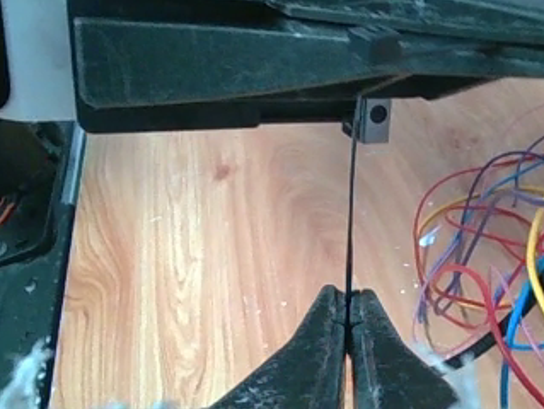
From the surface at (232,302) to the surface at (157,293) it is 5.5 cm.
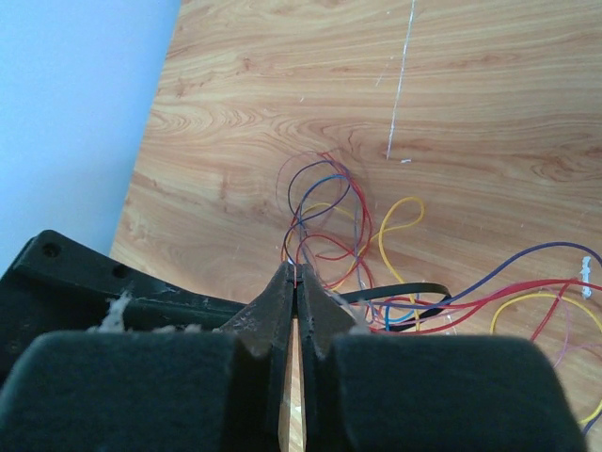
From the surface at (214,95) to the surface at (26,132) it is 35.5 cm.
